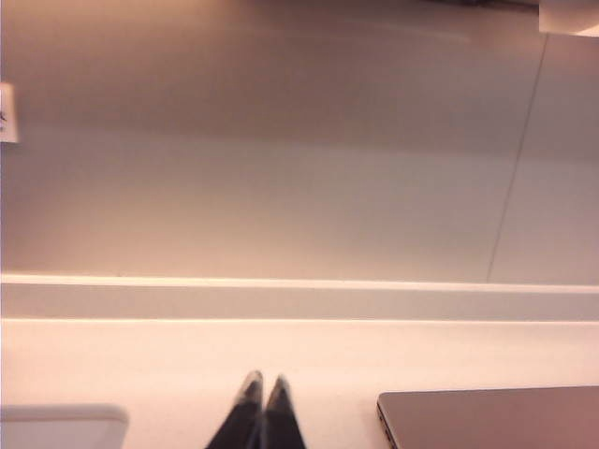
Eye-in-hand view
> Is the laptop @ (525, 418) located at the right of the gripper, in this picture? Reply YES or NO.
YES
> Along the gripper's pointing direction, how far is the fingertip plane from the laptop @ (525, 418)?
Around 19.6 cm forward.
